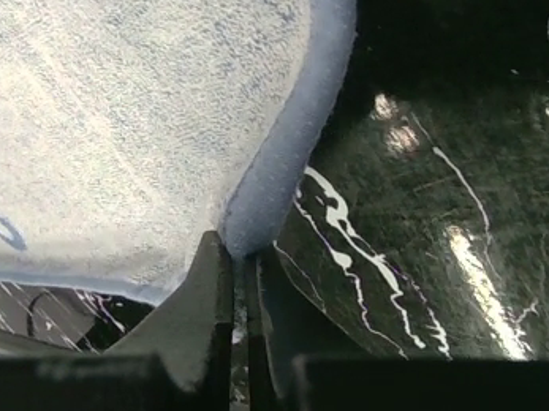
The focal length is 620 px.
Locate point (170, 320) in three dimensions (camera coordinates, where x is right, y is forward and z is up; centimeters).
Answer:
(-1.6, 9.2, -1.7)

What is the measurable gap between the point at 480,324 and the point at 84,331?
1.058ft

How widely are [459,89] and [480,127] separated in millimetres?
10

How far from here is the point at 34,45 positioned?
8.29 inches

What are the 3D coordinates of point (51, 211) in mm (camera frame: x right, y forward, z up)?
(-110, 303, -3)

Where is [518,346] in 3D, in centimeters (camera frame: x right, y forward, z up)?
(6.9, 18.1, -4.0)

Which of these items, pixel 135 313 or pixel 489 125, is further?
pixel 135 313

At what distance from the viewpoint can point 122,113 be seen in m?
0.21

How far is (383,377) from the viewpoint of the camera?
3.4 cm

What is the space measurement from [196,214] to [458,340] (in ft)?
0.32

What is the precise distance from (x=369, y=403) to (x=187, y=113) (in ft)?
0.54

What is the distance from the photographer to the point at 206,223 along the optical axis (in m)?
0.23

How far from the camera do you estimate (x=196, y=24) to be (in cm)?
16.2

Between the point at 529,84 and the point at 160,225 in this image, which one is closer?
the point at 529,84

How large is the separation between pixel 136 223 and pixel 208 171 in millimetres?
68

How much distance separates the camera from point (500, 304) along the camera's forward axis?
173 mm

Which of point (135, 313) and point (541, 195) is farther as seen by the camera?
point (135, 313)

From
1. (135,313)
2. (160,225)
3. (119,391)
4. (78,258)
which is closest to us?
(119,391)

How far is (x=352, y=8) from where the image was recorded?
0.440 feet

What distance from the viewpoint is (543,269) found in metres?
0.15

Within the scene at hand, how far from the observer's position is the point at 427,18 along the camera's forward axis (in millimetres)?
126

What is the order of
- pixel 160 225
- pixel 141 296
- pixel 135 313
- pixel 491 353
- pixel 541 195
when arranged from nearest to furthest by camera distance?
pixel 541 195, pixel 491 353, pixel 160 225, pixel 141 296, pixel 135 313

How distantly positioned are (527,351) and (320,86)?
0.10 meters
